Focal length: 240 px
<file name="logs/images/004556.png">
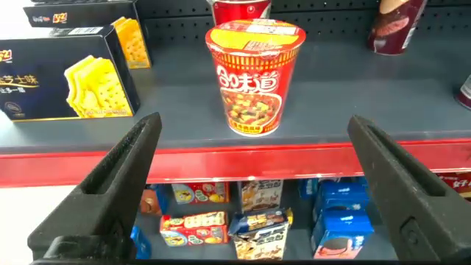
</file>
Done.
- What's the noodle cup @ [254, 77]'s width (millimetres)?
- 72 millimetres
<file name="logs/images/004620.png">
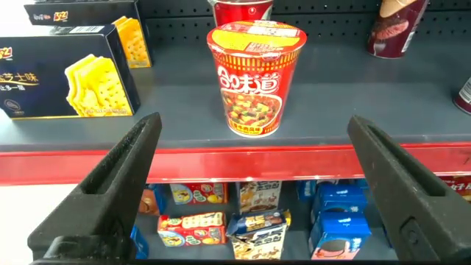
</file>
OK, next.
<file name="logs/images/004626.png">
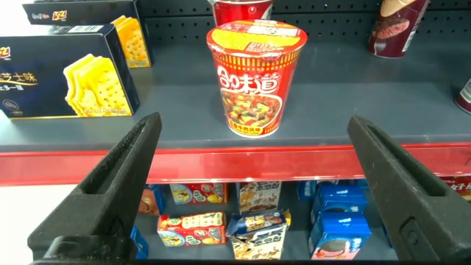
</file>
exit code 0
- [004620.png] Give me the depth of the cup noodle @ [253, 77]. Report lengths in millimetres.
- 204 millimetres
